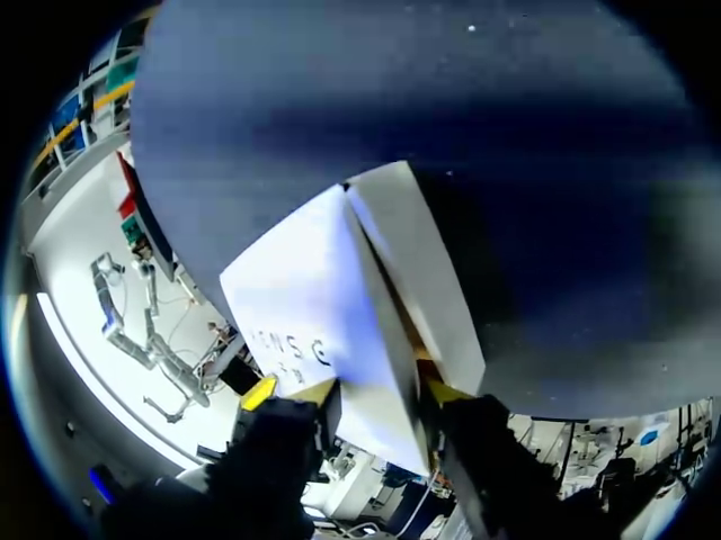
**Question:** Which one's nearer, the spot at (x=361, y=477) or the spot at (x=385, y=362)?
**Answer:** the spot at (x=385, y=362)

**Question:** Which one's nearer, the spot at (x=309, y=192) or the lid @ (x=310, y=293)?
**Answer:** the lid @ (x=310, y=293)

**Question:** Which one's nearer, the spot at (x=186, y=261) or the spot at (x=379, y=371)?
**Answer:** the spot at (x=379, y=371)

